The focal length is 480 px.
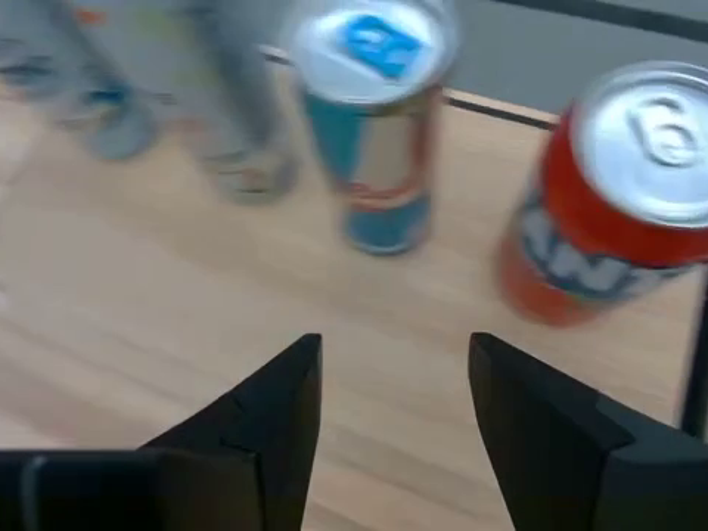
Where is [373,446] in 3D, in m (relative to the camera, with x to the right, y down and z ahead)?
(0.010, 0.091, 0.239)

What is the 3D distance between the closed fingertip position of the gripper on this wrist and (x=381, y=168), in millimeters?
83

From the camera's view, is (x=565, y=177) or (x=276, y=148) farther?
(x=276, y=148)

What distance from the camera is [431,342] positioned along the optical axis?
252 millimetres

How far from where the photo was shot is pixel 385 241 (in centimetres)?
24.0

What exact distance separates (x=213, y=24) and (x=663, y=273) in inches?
6.62

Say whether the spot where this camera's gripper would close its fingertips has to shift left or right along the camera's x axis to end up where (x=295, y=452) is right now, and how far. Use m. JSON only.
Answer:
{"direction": "left", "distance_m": 0.020}

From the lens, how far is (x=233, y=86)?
193 millimetres

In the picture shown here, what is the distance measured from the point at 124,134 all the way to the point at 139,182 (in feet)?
0.102

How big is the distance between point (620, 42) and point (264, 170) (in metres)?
1.395

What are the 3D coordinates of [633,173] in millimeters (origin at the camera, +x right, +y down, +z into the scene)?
(79, -26, 134)

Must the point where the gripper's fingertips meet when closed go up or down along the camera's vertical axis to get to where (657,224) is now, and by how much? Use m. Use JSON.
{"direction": "up", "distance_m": 0.030}

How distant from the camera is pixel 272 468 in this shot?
0.208 feet

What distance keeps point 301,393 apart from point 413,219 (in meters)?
0.153

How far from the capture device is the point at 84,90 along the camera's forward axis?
24.6 centimetres

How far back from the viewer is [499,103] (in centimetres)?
32.8

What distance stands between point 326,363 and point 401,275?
0.063 metres

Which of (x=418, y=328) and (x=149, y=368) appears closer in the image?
(x=418, y=328)

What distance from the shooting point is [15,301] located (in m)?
0.333

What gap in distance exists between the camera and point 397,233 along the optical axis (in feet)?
0.762

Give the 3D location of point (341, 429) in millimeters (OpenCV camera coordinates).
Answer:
(-7, 84, 243)

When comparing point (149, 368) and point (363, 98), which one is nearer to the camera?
point (363, 98)

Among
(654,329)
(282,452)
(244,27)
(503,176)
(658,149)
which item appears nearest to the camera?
(282,452)

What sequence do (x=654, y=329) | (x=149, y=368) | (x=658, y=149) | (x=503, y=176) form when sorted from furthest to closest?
1. (x=149, y=368)
2. (x=503, y=176)
3. (x=654, y=329)
4. (x=658, y=149)

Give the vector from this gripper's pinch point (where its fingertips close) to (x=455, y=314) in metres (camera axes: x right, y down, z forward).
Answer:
(0.043, 0.007, 0.146)

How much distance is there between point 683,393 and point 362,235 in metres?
0.182

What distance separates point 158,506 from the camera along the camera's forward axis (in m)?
0.036
